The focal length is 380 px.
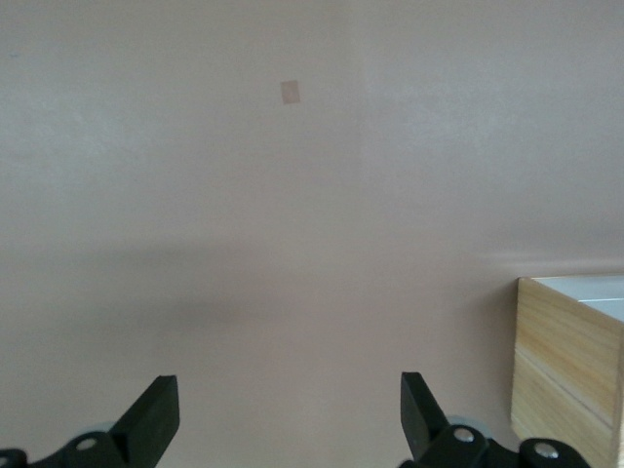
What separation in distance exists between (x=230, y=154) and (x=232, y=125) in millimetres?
40

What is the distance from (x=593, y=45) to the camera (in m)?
0.517

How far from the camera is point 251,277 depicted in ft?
1.850

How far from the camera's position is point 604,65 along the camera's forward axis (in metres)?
0.522

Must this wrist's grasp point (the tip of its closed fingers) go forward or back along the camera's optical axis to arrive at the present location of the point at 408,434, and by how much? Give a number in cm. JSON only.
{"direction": "back", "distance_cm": 2.6}

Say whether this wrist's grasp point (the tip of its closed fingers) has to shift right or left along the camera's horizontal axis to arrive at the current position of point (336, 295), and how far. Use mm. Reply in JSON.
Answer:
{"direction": "right", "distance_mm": 43}

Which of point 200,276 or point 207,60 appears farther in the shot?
point 200,276

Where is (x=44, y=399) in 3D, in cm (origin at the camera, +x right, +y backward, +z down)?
(-42.8, -59.2, 25.4)

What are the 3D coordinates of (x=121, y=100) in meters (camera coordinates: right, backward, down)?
(-0.266, -0.516, -0.189)

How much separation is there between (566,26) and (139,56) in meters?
0.581

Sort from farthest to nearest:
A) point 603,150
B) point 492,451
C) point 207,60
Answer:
point 603,150 → point 207,60 → point 492,451

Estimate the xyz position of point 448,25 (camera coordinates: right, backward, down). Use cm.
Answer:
(18.1, -50.7, -28.8)

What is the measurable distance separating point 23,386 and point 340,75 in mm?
673

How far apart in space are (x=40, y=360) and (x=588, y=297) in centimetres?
78.8

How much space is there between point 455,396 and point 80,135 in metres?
0.688

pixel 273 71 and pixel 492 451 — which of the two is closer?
pixel 492 451

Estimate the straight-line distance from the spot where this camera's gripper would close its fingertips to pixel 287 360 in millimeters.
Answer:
444

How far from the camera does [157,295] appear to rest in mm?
565

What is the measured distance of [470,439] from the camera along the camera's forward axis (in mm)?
102

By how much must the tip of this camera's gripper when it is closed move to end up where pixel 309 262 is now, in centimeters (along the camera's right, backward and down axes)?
(0.2, -39.9, -2.6)

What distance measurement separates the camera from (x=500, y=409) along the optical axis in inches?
23.96

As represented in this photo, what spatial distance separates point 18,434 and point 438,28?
881mm

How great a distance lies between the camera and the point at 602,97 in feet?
1.740

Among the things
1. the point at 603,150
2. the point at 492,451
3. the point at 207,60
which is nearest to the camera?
the point at 492,451

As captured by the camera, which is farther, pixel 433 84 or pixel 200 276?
pixel 200 276

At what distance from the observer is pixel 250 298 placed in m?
0.569

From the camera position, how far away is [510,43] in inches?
20.22
